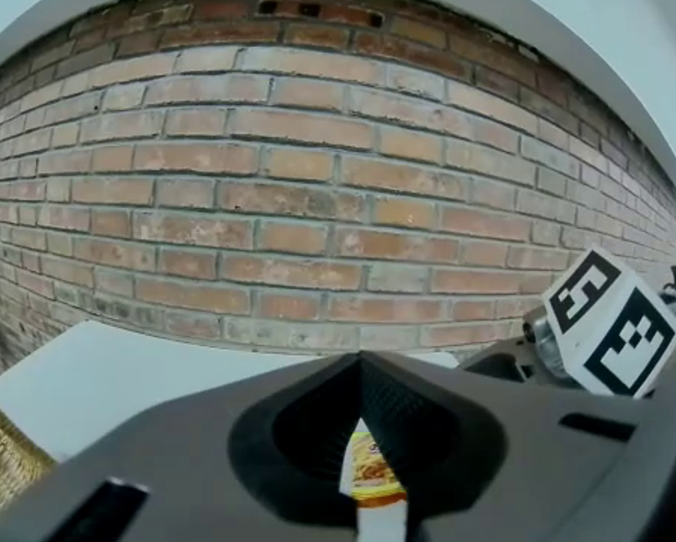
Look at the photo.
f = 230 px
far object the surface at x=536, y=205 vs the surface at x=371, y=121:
surface at x=536, y=205
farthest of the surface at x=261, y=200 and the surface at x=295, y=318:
surface at x=295, y=318
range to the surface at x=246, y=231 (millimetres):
352
